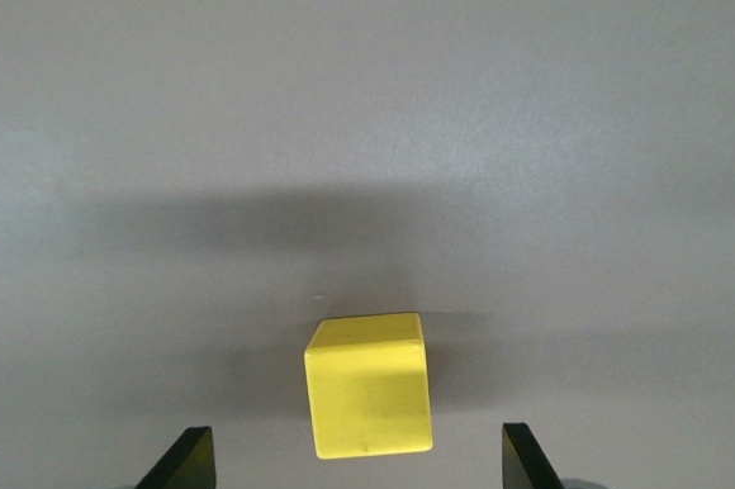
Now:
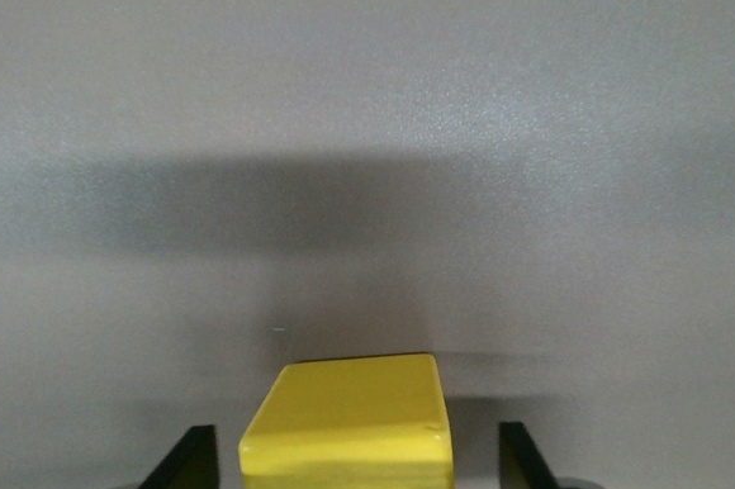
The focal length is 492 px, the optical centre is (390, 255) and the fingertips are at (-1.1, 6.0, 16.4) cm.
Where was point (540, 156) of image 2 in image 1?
[485, 186]
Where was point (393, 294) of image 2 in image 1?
[392, 275]
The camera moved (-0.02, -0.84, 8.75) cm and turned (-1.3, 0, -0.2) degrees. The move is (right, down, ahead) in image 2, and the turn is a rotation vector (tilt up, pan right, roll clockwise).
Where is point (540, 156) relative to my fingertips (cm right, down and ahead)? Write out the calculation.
Match in image 1: (485, 186)
Lens distortion: small
With the camera's turn undone = (485, 186) rotated by (1.3, 0, 0.2) degrees = (486, 175)
Shift in x = 486 − 540 = -54 px
Pixels from centre = 486 − 390 = 96 px
Depth = (focal length × move right − pixels from centre × move ahead) ÷ shift = (492 × (-0.02) − 96 × 8.75) ÷ (-54) = (-9.84 − 840) ÷ (-54) = -849.84 ÷ (-54) = 15.7 cm
Right of the camera = (x − centre x) × depth ÷ focal length = (540 − 390) × 15.7 ÷ 492 = 4.8 cm
Down from the camera = (y − centre y) × depth ÷ focal length = (156 − 255) × 15.7 ÷ 492 = -3.2 cm
From the fingertips = (right, down, depth) − fingertips = (4.8, -3.2, 15.7) − (-1.1, 6.0, 16.4) = (5.9, -9.2, -0.7) cm
Between the fingers? no
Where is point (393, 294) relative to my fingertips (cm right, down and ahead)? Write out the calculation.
Match in image 1: (392, 275)
Lens distortion: small
With the camera's turn undone = (392, 275) rotated by (1.3, 0, 0.2) degrees = (392, 264)
Shift in y = 264 − 294 = -30 px
Pixels from centre = 264 − 255 = 9 px
Depth = (focal length × move down − pixels from centre × move ahead) ÷ shift = (492 × (-0.84) − 9 × 8.75) ÷ (-30) = (-413.28 − 78.75) ÷ (-30) = -492.03 ÷ (-30) = 16.4 cm
Right of the camera = (x − centre x) × depth ÷ focal length = (393 − 390) × 16.4 ÷ 492 = 0.1 cm
Down from the camera = (y − centre y) × depth ÷ focal length = (294 − 255) × 16.4 ÷ 492 = 1.3 cm
From the fingertips = (right, down, depth) − fingertips = (0.1, 1.3, 16.4) − (-1.1, 6.0, 16.4) = (1.2, -4.7, 0.0) cm
Between the fingers? no
